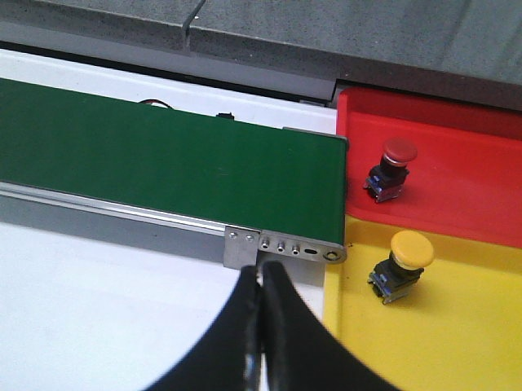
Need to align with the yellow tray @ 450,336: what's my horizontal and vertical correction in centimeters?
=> 18 cm right / 20 cm down
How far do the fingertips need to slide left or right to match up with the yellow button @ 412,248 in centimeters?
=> 13 cm right
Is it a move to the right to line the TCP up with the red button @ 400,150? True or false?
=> true
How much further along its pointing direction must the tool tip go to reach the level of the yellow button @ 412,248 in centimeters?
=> approximately 22 cm
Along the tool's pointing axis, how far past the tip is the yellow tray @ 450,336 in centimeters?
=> approximately 21 cm
